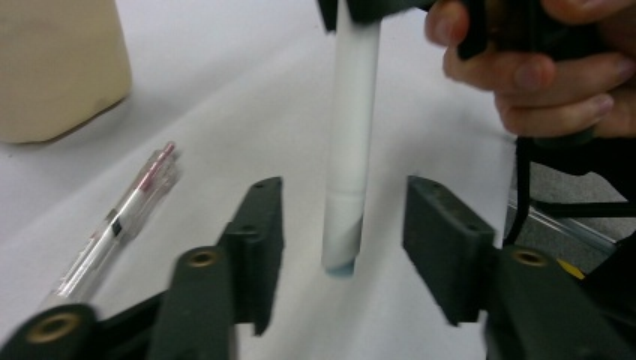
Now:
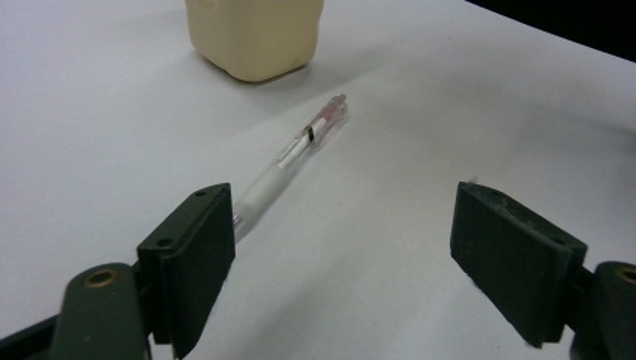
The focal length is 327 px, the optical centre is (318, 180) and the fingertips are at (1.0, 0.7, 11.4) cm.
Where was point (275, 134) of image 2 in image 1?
[71, 224]
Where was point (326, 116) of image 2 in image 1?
[142, 185]
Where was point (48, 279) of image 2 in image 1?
out of view
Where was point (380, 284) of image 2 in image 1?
out of view
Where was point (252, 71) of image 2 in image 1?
[30, 131]
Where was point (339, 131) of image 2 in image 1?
[167, 196]
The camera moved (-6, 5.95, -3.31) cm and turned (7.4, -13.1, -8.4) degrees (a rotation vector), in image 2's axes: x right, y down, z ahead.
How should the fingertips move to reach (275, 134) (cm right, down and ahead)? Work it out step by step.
In image 1: (71, 224)
Lens distortion: small
Without the rotation = (71, 224) rotated by (-7.4, 13.1, 8.4) degrees = (163, 232)
Shift in x = 163 - 275 = -112 px
Pixels from centre = 163 - 318 = -155 px
Depth = (focal length × move right - pixels from centre × move ahead) / shift = (327 × (-6) - (-155) × (-3.31)) / (-112) = (-1962 - 513.05) / (-112) = -2475.05 / (-112) = 22.1 cm
Right of the camera = (x - centre x) × depth / focal length = (275 - 318) × 22.1 / 327 = -2.9 cm
Down from the camera = (y - centre y) × depth / focal length = (134 - 180) × 22.1 / 327 = -3.1 cm
From the fingertips = (right, down, depth) - fingertips = (-2.9, -3.1, 22.1) - (1.0, 0.7, 11.4) = (-3.9, -3.8, 10.7) cm
Would the fingertips close on that exact spot? no
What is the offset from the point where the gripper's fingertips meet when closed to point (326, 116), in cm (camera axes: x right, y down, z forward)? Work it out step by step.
In image 1: (142, 185)
Lens distortion: small
Without the rotation = (142, 185) rotated by (-7.4, 13.1, 8.4) degrees = (226, 207)
Shift in x = 226 - 326 = -100 px
Pixels from centre = 226 - 318 = -92 px
Depth = (focal length × move right - pixels from centre × move ahead) / shift = (327 × (-6) - (-92) × (-3.31)) / (-100) = (-1962 - 304.52) / (-100) = -2266.52 / (-100) = 22.7 cm
Right of the camera = (x - centre x) × depth / focal length = (326 - 318) × 22.7 / 327 = 0.6 cm
Down from the camera = (y - centre y) × depth / focal length = (116 - 180) × 22.7 / 327 = -4.4 cm
From the fingertips = (right, down, depth) - fingertips = (0.6, -4.4, 22.7) - (1.0, 0.7, 11.4) = (-0.4, -5.1, 11.3) cm
Would the fingertips close on that exact spot? no
